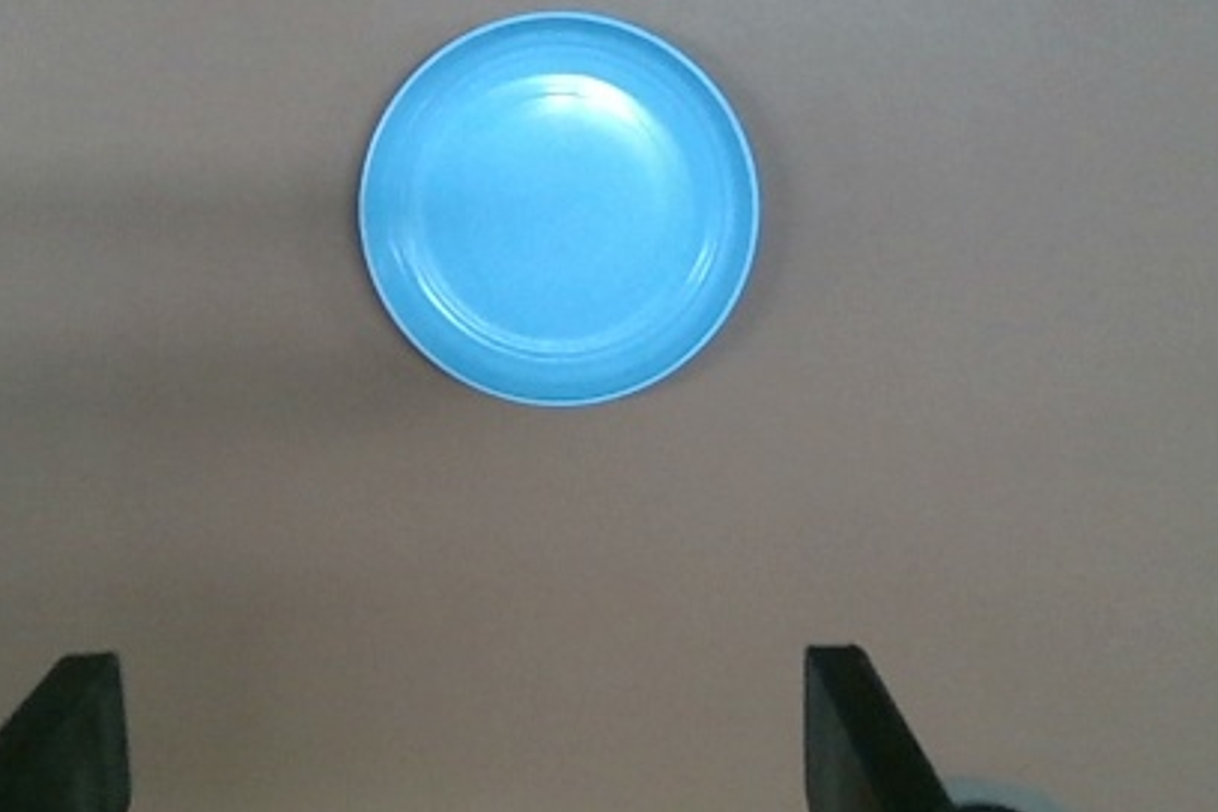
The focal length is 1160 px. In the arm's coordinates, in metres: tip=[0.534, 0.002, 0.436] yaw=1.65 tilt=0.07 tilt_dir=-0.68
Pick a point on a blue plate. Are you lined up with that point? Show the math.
Blue plate: at (559, 210)
Where the gripper would land: (552, 223)
Error right in the image ~ 0.004 m
Error up in the image ~ 0.007 m
Image right, in the arm's axes = (cos(yaw), sin(yaw)) = (cos(1.65), sin(1.65)) = (-0.079, 0.997)
Image up, in the arm's axes = (-sin(yaw), cos(yaw)) = (-0.997, -0.079)
Move = error right * image right + error up * image up = 0.004 * (-0.079, 0.997) + 0.007 * (-0.997, -0.079) = (-0.007, 0.003) m
Target = tip + move = (0.534, 0.002) + (-0.007, 0.003) = (0.527, 0.005) m
Length of the move = sqrt((-0.007)**2 + 0.003**2) = 0.008 m
Lined up (within 0.02 m)? 0.008 < 0.02, so yes
